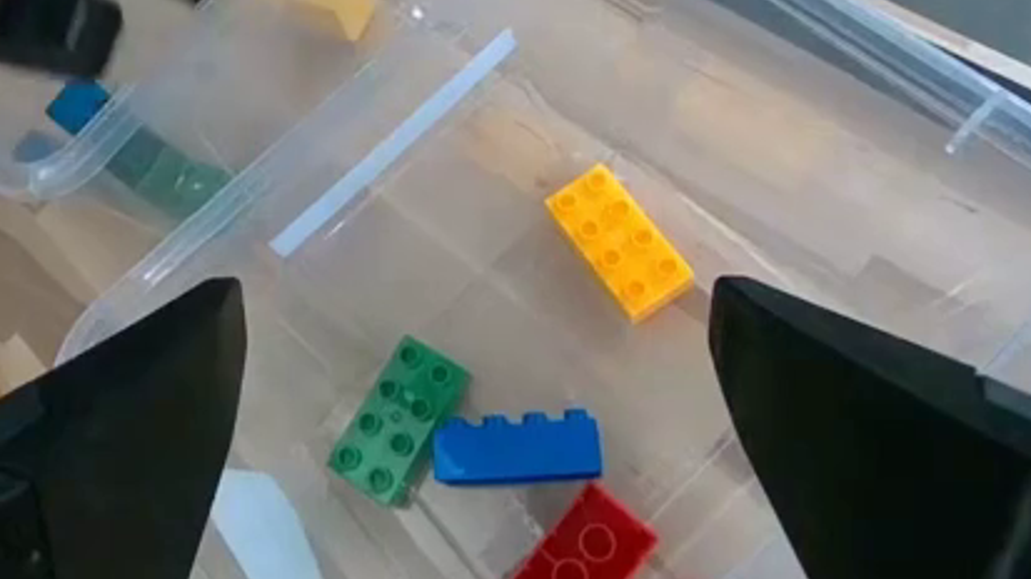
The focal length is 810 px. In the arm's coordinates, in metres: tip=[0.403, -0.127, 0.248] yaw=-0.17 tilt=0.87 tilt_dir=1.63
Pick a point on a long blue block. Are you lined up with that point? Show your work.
Long blue block: at (540, 447)
Spot straight below the gripper: (594, 487)
Gap right in the image ~ -0.020 m
Gap up in the image ~ 0.016 m
Image right, in the arm's axes = (cos(yaw), sin(yaw)) = (cos(-0.17), sin(-0.17)) = (0.986, -0.169)
Image up, in the arm's axes = (-sin(yaw), cos(yaw)) = (0.169, 0.986)
Move = gap right * image right + gap up * image up = -0.020 * (0.986, -0.169) + 0.016 * (0.169, 0.986) = (-0.017, 0.019) m
Target = tip + move = (0.403, -0.127) + (-0.017, 0.019) = (0.386, -0.108) m
Length of the move = sqrt((-0.017)**2 + 0.019**2) = 0.025 m
Lined up (within 0.02 m)? 0.025 >= 0.02, so no
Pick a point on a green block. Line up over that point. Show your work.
Green block: at (413, 398)
Spot straight below the gripper: (594, 487)
Gap right in the image ~ -0.073 m
Gap up in the image ~ 0.039 m
Image right, in the arm's axes = (cos(yaw), sin(yaw)) = (cos(-0.17), sin(-0.17)) = (0.986, -0.169)
Image up, in the arm's axes = (-sin(yaw), cos(yaw)) = (0.169, 0.986)
Move = gap right * image right + gap up * image up = -0.073 * (0.986, -0.169) + 0.039 * (0.169, 0.986) = (-0.065, 0.051) m
Target = tip + move = (0.403, -0.127) + (-0.065, 0.051) = (0.338, -0.076) m
Length of the move = sqrt((-0.065)**2 + 0.051**2) = 0.083 m
Lined up already (within 0.02 m)? 0.083 >= 0.02, so no
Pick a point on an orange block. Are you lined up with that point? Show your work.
Orange block: at (640, 268)
Spot straight below the gripper: (594, 487)
Gap right in the image ~ 0.028 m
Gap up in the image ~ 0.088 m
Image right, in the arm's axes = (cos(yaw), sin(yaw)) = (cos(-0.17), sin(-0.17)) = (0.986, -0.169)
Image up, in the arm's axes = (-sin(yaw), cos(yaw)) = (0.169, 0.986)
Move = gap right * image right + gap up * image up = 0.028 * (0.986, -0.169) + 0.088 * (0.169, 0.986) = (0.042, 0.082) m
Target = tip + move = (0.403, -0.127) + (0.042, 0.082) = (0.445, -0.045) m
Length of the move = sqrt(0.042**2 + 0.082**2) = 0.092 m
Lined up (within 0.02 m)? 0.092 >= 0.02, so no
